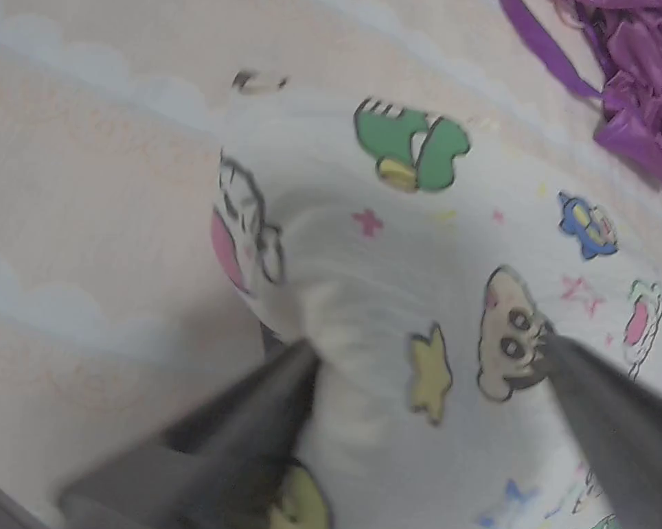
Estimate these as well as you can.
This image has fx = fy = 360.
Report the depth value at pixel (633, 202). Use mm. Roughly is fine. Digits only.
226

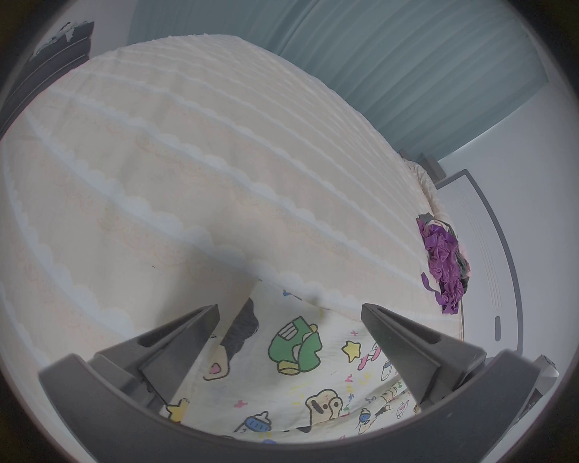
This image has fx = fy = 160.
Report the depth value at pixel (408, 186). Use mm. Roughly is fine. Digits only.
630

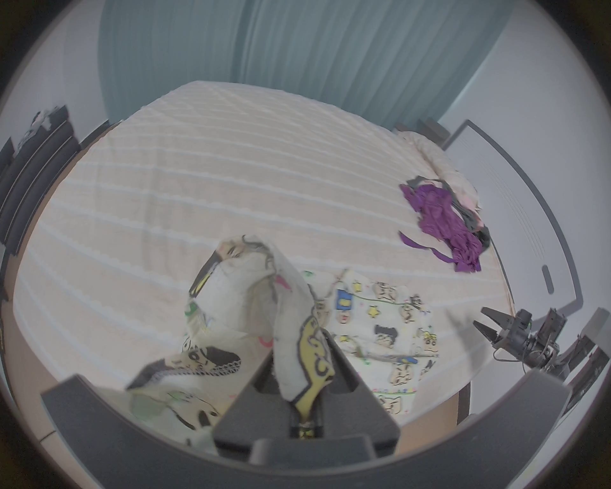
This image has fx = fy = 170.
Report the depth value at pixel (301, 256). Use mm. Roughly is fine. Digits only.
287

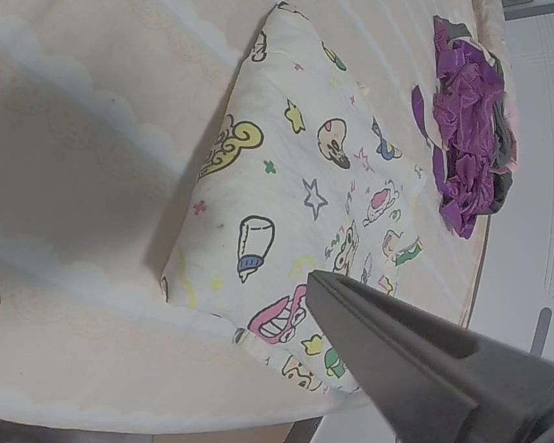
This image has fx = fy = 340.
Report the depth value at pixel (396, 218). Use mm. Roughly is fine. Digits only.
371

